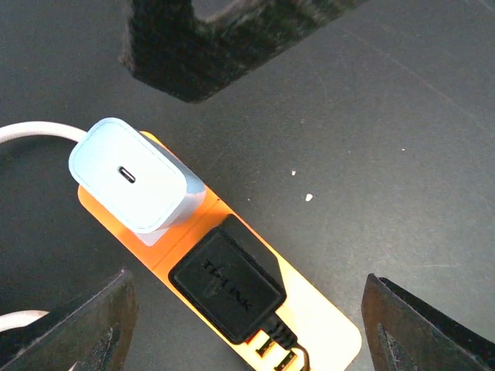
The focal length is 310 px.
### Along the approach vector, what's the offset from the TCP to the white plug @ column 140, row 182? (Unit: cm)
Still 2.4 cm.

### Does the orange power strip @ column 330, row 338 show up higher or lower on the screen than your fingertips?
In the 2D image, the orange power strip @ column 330, row 338 appears lower than the fingertips.

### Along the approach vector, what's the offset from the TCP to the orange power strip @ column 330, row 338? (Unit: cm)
Still 3.0 cm.

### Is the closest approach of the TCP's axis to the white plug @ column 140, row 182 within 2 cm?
No.

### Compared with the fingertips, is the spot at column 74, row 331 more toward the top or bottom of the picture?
The spot at column 74, row 331 is closer to the bottom edge than the fingertips.

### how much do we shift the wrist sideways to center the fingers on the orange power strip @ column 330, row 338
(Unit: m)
Estimate: 0.039 m right.

